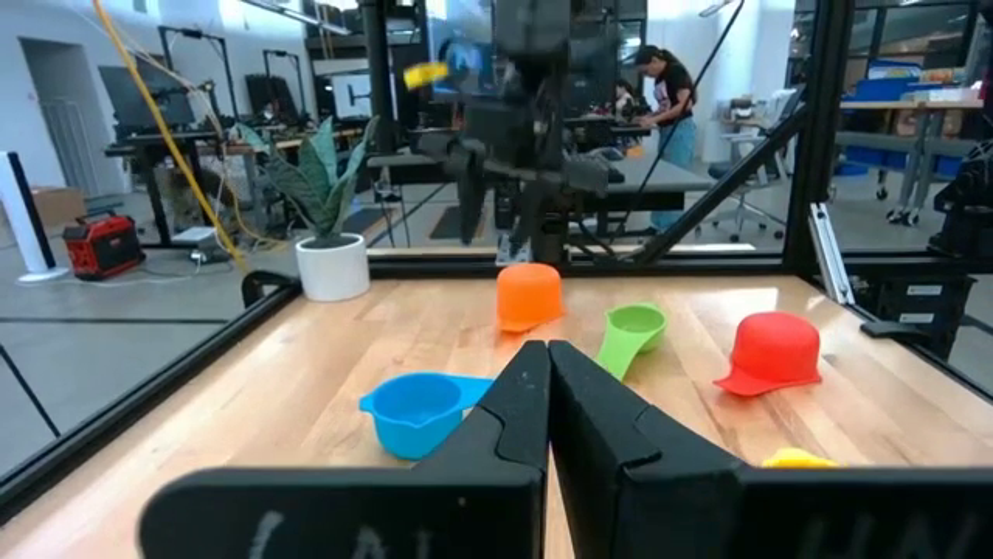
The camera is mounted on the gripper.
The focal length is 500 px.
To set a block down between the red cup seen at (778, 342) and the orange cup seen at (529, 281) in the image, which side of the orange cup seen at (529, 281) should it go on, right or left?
right

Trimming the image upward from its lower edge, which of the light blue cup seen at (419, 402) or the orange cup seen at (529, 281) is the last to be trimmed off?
the orange cup

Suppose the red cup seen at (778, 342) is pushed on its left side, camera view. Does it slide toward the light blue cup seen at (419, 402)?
no

